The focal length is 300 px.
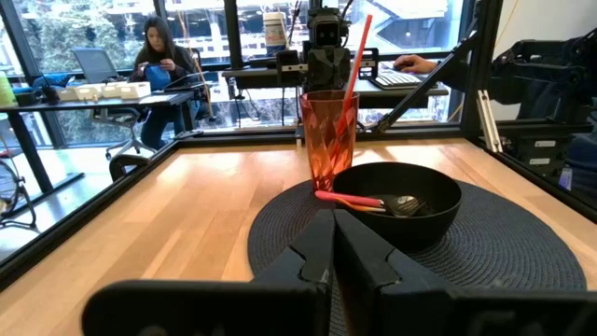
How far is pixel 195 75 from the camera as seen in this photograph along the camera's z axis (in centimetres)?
261.0

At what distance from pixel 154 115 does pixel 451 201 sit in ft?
8.03

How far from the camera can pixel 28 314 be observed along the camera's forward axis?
30.4 centimetres

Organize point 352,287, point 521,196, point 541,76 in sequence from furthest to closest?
1. point 541,76
2. point 521,196
3. point 352,287

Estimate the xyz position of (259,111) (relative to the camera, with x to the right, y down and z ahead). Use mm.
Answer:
(-426, -608, 3099)

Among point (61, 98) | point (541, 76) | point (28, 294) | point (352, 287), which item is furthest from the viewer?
point (61, 98)

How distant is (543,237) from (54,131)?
176.93 inches

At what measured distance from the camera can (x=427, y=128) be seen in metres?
0.79

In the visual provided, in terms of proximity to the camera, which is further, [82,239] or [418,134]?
[418,134]

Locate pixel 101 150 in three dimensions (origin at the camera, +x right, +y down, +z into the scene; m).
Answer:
(-2.378, -0.239, 3.553)

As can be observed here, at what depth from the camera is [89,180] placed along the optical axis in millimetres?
2807

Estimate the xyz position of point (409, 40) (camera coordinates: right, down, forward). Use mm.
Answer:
(1151, -1391, 3205)

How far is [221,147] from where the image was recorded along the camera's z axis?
78.4 centimetres

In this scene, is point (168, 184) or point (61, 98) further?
point (61, 98)

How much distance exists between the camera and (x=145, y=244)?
0.41 m

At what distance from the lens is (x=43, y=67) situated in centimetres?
331.0

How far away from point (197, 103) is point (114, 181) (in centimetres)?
200.6

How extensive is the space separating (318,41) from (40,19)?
4.02m

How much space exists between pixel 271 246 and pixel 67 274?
244 mm

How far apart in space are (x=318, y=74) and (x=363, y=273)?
49.9 cm

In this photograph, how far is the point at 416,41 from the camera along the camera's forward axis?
320.6 centimetres

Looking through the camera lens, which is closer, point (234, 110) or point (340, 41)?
point (340, 41)

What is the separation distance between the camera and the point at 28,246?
38.7cm
